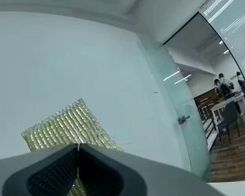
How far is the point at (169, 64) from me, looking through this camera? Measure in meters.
Approximately 2.038 m.

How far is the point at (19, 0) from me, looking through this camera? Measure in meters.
Approximately 0.888 m.

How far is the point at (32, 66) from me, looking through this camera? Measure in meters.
Approximately 0.694 m.

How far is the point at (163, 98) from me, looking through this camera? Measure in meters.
Approximately 1.585 m.

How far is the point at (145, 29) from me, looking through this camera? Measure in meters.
Approximately 2.450 m.

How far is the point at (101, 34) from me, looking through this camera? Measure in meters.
Approximately 1.356 m.

